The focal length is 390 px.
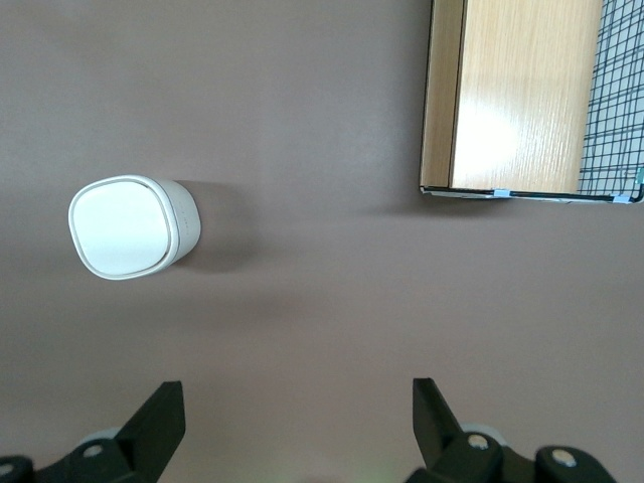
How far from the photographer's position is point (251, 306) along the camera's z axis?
64.0cm

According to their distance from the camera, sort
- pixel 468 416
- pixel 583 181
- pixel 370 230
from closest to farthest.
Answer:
pixel 583 181 → pixel 370 230 → pixel 468 416

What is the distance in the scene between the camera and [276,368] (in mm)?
659

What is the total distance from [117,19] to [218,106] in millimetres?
187

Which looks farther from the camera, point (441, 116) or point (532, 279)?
point (532, 279)

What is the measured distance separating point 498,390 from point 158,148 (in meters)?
0.694

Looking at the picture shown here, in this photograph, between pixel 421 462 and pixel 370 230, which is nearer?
pixel 370 230

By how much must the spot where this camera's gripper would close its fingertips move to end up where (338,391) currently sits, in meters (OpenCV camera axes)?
(0.030, 0.205, 0.513)

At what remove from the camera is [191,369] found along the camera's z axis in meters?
0.657

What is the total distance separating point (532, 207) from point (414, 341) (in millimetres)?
291

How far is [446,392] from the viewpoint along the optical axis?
0.671m

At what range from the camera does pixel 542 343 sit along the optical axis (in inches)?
25.95

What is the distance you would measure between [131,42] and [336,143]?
33.6cm

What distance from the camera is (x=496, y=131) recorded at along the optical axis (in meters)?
0.454

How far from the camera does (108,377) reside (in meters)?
0.657

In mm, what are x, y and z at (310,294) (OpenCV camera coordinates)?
(-26, 86, 638)

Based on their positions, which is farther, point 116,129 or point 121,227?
point 116,129

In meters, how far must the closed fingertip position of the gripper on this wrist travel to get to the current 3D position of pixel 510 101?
0.429

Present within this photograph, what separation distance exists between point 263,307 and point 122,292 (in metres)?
0.232

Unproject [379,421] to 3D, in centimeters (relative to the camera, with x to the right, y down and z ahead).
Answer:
(9.4, 31.5, 67.9)

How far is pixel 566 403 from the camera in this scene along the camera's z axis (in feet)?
2.229

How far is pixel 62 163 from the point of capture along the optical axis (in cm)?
59.5

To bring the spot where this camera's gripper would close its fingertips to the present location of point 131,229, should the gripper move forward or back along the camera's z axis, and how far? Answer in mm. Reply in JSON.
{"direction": "forward", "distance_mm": 335}

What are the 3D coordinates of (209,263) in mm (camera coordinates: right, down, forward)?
(-189, 34, 626)

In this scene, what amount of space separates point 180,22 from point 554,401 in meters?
0.871

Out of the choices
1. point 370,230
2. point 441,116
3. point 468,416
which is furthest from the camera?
point 468,416

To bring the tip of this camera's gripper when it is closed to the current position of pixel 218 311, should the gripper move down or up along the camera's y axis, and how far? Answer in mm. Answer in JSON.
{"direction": "down", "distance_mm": 61}
